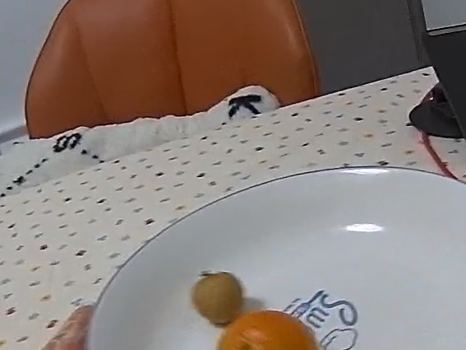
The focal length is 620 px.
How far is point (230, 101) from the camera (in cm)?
78.6
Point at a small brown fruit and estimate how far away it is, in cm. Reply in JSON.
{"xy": [217, 298], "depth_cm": 30.9}
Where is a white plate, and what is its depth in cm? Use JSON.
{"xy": [425, 216], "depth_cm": 30.9}
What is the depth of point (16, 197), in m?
0.614
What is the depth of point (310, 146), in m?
0.488
